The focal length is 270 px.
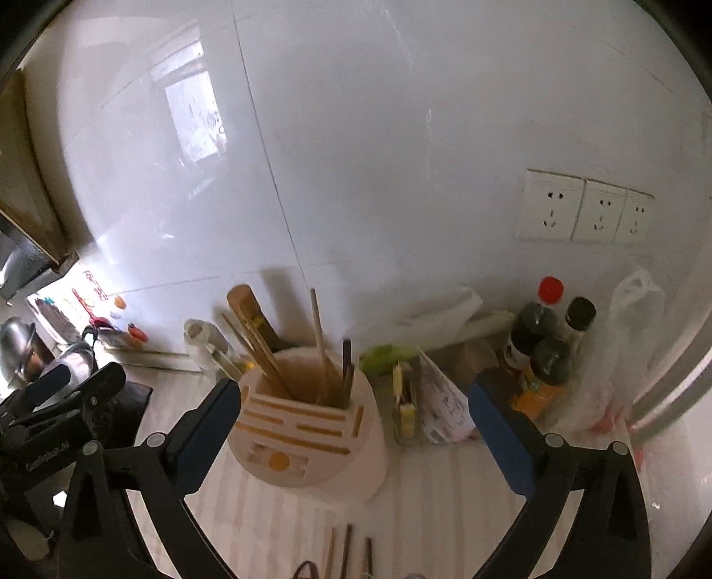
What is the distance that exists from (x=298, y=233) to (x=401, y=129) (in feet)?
0.517

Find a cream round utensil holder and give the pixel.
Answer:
(312, 446)

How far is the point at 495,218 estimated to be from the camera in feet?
0.878

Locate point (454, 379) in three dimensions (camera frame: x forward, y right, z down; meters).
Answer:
(0.366, 0.138, 0.109)

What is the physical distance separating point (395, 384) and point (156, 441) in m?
0.267

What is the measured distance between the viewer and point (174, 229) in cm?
28.9

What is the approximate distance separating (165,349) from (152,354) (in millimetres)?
61

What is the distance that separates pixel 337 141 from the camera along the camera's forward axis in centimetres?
22.4

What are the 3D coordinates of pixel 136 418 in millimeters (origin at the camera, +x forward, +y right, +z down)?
(425, -496, 258)

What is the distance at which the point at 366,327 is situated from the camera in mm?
396

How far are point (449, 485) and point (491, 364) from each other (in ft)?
0.616

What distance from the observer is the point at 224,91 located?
0.180 metres

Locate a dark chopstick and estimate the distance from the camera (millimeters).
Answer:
(345, 363), 255 millimeters

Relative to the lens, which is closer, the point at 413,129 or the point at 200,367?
the point at 413,129

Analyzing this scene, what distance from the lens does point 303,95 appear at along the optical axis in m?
0.191

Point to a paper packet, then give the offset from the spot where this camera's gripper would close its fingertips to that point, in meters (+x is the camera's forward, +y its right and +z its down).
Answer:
(445,401), offset (0.174, 0.104, 0.081)

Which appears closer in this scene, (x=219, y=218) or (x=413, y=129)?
(x=413, y=129)

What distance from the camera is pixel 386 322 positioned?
0.386 metres

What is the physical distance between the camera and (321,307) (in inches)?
14.89

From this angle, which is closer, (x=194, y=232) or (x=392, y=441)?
(x=194, y=232)
